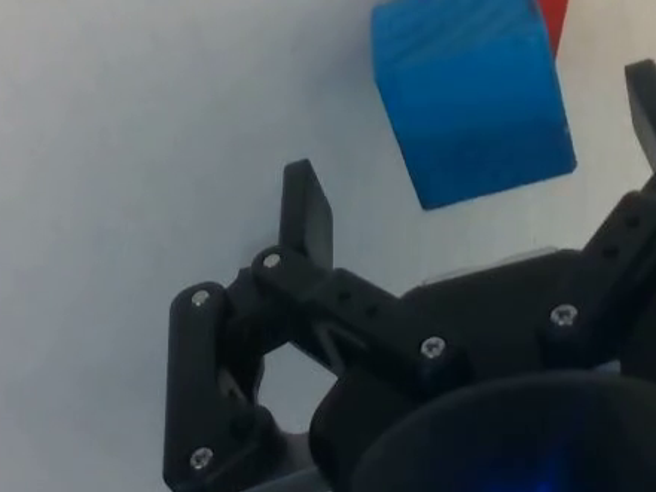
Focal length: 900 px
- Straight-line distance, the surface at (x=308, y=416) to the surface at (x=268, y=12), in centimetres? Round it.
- about 22 cm
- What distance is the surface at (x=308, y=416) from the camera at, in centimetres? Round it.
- about 47 cm
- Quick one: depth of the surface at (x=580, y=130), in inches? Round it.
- about 15 in
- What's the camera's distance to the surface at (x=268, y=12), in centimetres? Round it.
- about 34 cm
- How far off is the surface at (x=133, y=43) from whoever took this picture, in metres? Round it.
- about 0.35 m
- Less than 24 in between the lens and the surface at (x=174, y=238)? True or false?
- true
